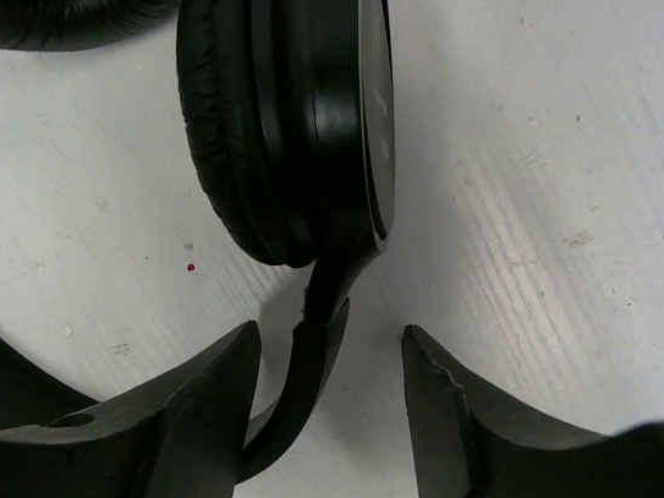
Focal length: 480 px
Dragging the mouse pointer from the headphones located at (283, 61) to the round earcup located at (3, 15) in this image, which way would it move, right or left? left
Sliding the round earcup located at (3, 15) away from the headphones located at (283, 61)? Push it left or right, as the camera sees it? left
